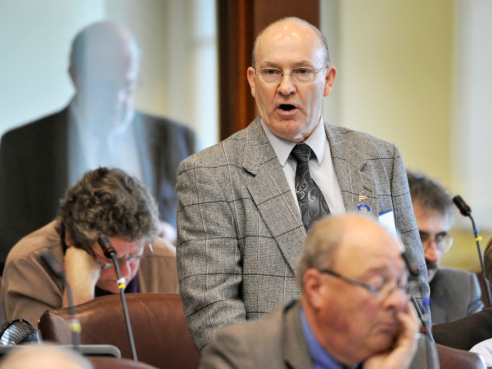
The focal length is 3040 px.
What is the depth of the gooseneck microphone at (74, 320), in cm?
587.6
